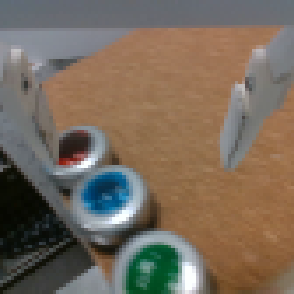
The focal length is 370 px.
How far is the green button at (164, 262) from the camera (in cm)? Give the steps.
Actual size ≈ 5.9 cm
Edge pixels: (117, 262), (201, 262)
Size in pixels = 201 − 117 = 84 px
Depth = focal length × actual size / size in pixels = 370 × 5.9 / 84 = 26.0 cm
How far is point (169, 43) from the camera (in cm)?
50.0
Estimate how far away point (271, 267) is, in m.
0.263
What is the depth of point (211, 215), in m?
0.306
